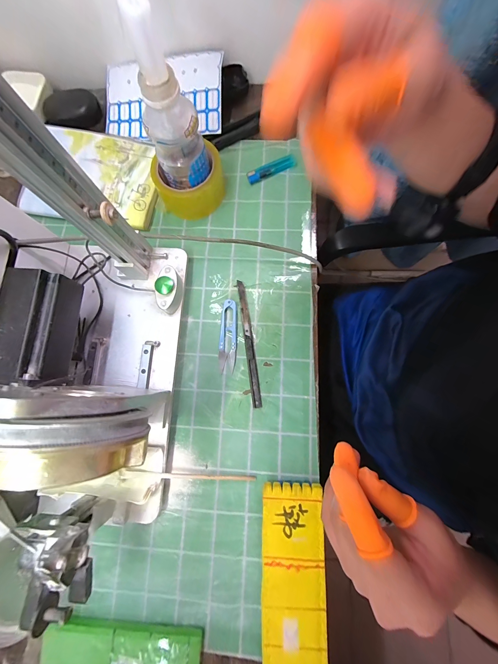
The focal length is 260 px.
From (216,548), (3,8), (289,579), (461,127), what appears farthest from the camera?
(3,8)

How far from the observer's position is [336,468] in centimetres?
18.4

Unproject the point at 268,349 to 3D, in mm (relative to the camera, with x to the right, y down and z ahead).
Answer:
(27, 24, 353)

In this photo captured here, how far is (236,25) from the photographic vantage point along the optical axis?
382 mm

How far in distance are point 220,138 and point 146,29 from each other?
19.9 centimetres

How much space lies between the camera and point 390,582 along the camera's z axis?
166 millimetres

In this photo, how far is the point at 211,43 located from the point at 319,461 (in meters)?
0.636

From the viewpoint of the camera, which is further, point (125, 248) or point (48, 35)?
point (48, 35)

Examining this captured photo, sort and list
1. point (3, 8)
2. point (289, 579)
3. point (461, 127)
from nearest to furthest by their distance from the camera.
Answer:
point (461, 127), point (289, 579), point (3, 8)

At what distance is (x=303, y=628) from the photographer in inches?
10.66

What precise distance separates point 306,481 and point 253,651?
18.5 centimetres

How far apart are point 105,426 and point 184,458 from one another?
19.0 cm

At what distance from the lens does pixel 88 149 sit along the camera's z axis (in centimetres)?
40.2

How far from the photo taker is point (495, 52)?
27.3cm

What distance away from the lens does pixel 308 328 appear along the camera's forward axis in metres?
0.355

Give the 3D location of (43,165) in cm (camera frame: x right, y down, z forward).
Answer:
(-14.9, -12.0, 18.6)

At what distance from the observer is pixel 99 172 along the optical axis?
396mm

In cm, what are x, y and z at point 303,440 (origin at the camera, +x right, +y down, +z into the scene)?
(7.0, 13.9, 32.9)

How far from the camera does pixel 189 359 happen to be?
0.355 metres

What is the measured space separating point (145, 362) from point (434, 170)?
37.5 cm

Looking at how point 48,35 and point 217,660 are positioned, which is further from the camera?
point 48,35

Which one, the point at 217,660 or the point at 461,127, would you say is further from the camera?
the point at 217,660

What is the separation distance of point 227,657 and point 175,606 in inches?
3.07
